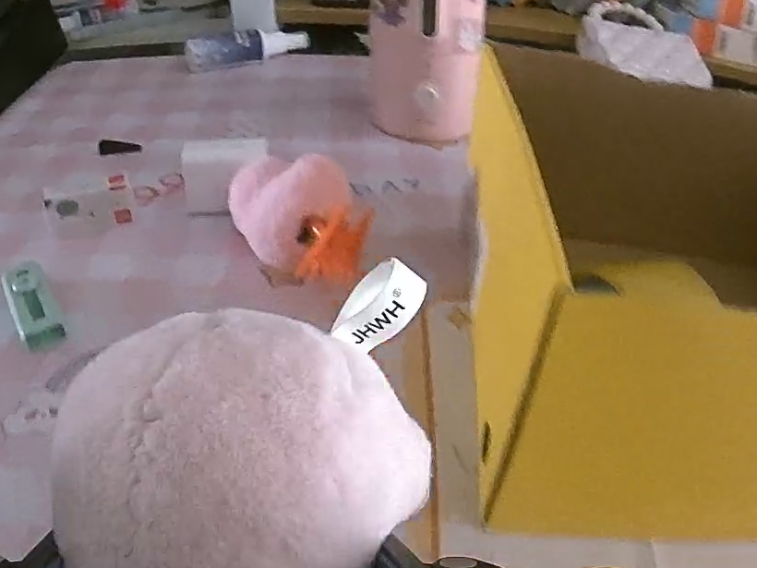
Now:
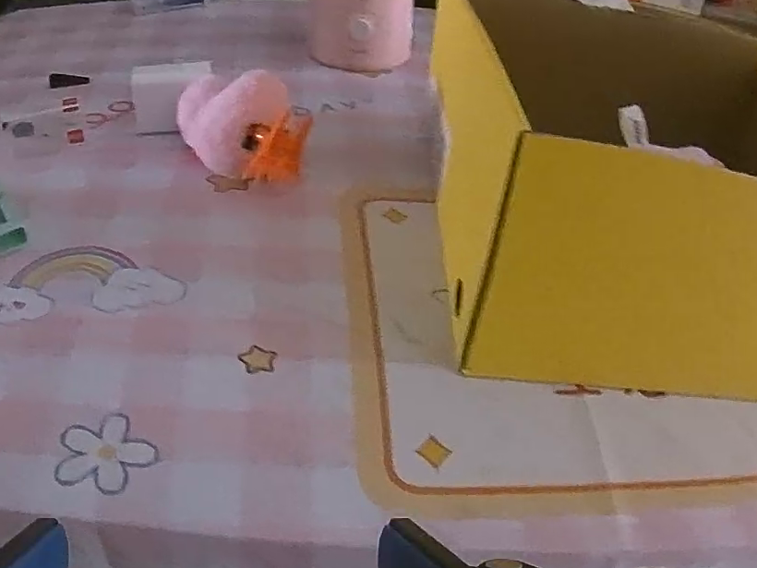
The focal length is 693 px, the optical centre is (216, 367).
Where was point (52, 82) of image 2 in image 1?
[102, 149]
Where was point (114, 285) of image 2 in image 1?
hidden
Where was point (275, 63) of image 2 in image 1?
[336, 132]
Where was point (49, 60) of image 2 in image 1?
[100, 124]
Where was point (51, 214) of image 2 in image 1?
[92, 308]
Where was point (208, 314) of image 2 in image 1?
hidden
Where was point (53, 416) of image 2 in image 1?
hidden
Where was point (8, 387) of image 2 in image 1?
[39, 508]
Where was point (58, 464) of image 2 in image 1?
out of view
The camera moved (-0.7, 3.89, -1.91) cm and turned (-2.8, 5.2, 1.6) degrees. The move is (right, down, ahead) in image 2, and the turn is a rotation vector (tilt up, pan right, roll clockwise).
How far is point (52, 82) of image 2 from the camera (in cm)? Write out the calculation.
In image 1: (102, 149)
Lens distortion: too large to triangulate
Depth by eye ≈ 50.0 cm
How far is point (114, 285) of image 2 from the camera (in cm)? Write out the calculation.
In image 1: hidden, so can't triangulate
Depth by eye ≈ 33.3 cm
